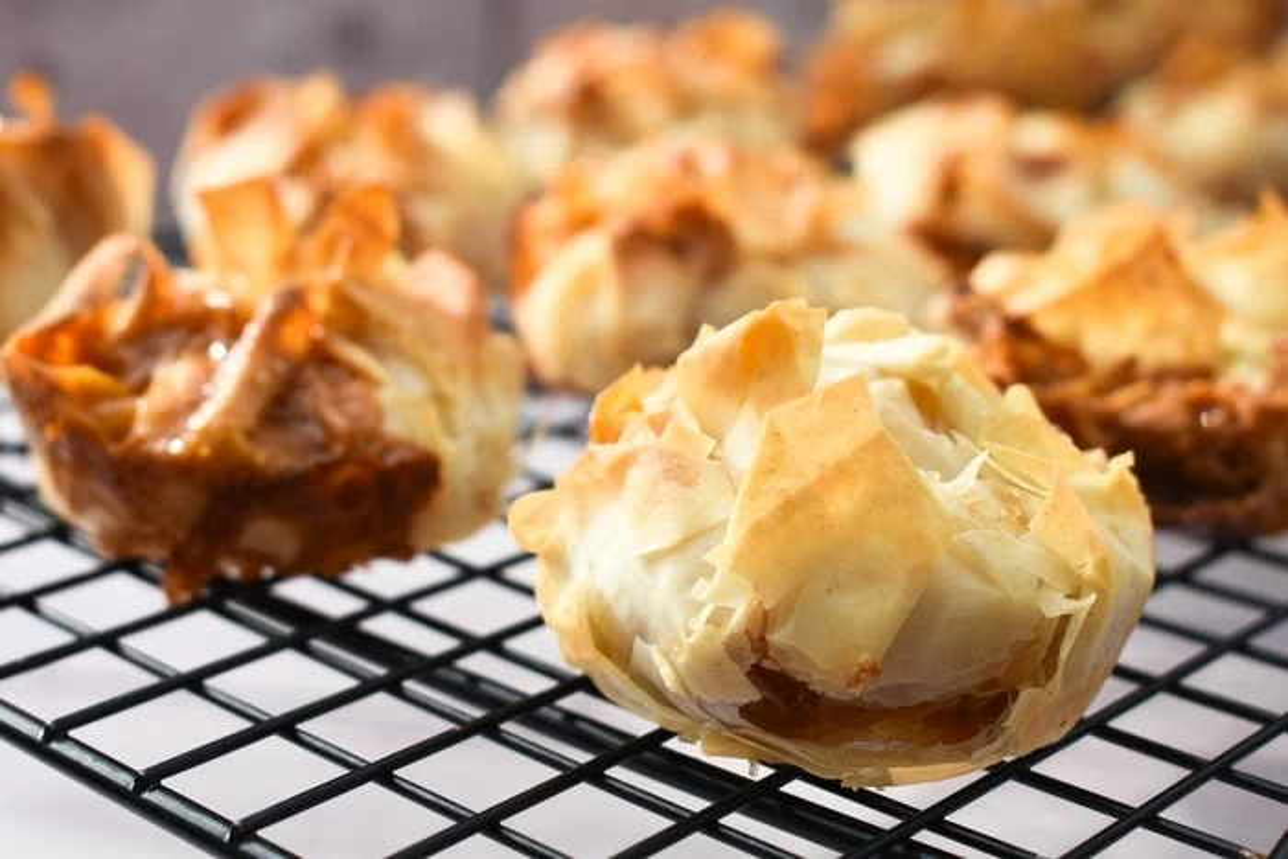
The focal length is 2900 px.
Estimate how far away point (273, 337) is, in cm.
39.7
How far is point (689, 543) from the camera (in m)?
0.337
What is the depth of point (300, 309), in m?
0.401
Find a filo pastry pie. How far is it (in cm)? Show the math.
Position in the image: (841, 550)
Opposite edges: (516, 506), (1145, 595)
Size in pixels = √((1145 - 516)² + (595 - 506)²) = 635 px
True size ≈ 7.4 cm
Depth = focal length · true size / size in pixels = 2900 · 7.4 / 635 = 33.8 cm
